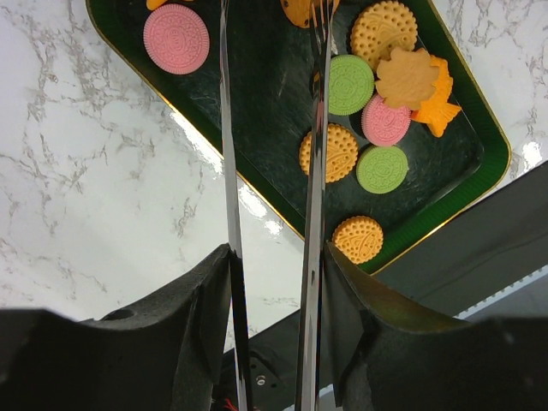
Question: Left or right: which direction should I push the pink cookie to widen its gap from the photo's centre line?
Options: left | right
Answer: left

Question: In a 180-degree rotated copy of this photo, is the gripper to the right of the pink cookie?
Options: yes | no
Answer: no

